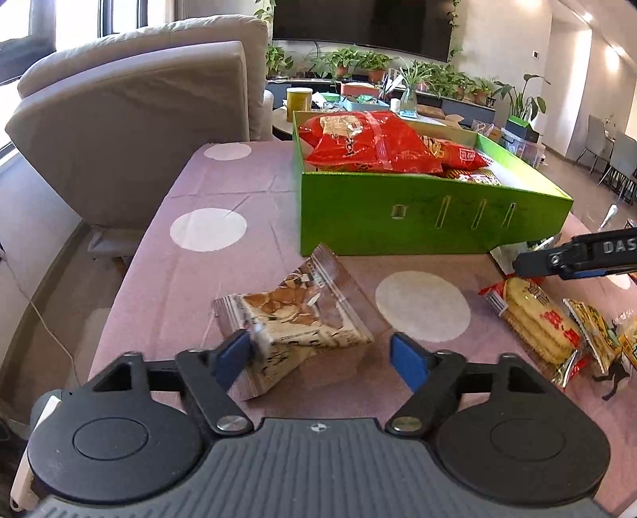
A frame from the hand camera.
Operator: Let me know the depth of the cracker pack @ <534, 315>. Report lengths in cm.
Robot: Roughly 16.1 cm
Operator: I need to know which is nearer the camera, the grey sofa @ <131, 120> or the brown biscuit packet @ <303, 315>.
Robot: The brown biscuit packet
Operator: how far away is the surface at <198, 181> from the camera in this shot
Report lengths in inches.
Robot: Roughly 12.5 in
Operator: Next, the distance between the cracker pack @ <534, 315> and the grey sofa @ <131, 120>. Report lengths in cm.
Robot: Roughly 62.1 cm
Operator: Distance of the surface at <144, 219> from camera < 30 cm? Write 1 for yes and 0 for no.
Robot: 0
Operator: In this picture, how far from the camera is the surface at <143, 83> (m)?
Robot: Roughly 0.357 m
